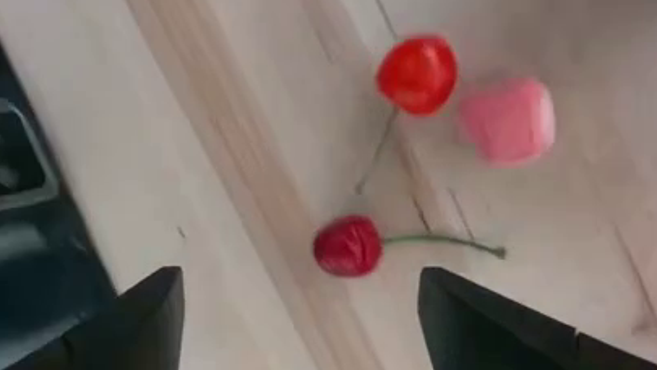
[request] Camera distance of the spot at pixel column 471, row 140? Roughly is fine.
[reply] Along the camera's viewing axis, the spot at pixel column 471, row 140 is 0.18 meters out.
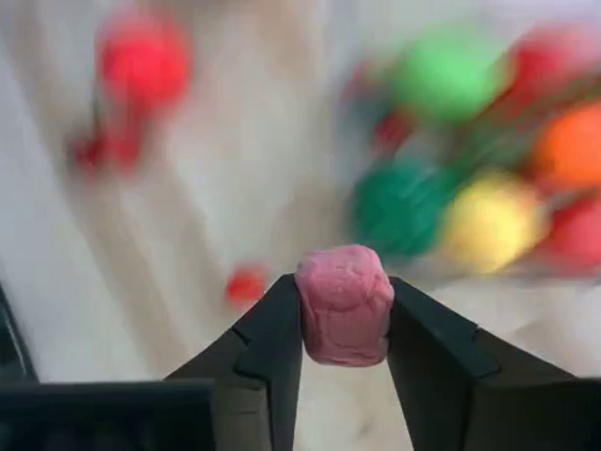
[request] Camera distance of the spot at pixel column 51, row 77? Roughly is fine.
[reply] Along the camera's viewing axis, the spot at pixel column 51, row 77 is 0.29 meters out.
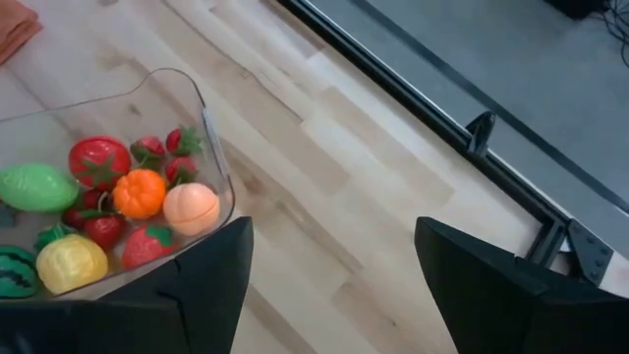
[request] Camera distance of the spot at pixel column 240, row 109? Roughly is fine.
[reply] Along the camera's viewing axis, the spot at pixel column 240, row 109 is 0.42 meters out.
